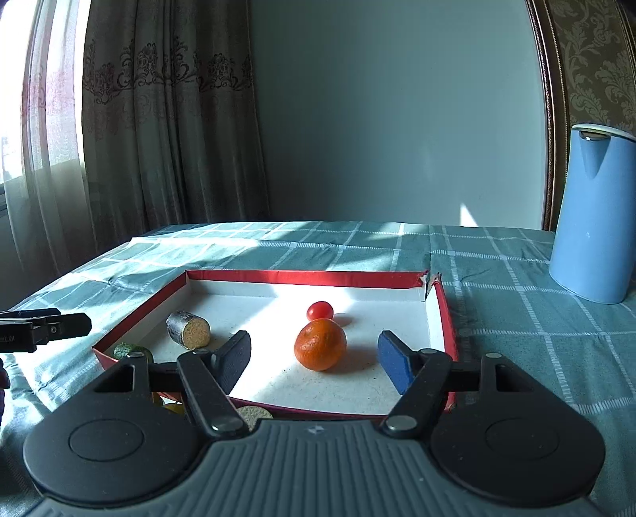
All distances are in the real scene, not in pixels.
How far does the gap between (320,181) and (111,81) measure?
97.8cm

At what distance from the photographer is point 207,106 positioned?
1118 millimetres

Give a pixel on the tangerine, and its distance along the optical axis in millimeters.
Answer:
(320, 345), 229 millimeters

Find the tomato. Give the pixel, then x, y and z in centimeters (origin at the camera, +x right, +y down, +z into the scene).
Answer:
(320, 310), at (0.5, 4.4, 29.1)

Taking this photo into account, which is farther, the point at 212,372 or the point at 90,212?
the point at 90,212

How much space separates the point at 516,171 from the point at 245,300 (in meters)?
0.93

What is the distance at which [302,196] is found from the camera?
4.342ft

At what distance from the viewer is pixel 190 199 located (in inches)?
43.01

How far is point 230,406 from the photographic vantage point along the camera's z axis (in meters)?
0.06

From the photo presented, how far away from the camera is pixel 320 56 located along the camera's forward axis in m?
1.02

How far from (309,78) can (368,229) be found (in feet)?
2.90

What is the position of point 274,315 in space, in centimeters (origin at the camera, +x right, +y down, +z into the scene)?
(-4.5, 5.5, 32.2)

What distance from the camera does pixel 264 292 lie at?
0.36 m

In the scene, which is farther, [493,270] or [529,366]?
[493,270]

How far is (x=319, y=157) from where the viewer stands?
120.2 cm

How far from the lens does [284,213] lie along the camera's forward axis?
141.7 centimetres

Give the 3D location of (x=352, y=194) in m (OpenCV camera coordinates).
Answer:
(0.151, -0.291, 1.185)

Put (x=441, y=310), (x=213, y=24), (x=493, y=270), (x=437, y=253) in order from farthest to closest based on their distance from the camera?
(x=213, y=24)
(x=437, y=253)
(x=493, y=270)
(x=441, y=310)

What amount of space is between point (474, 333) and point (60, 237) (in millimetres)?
1105
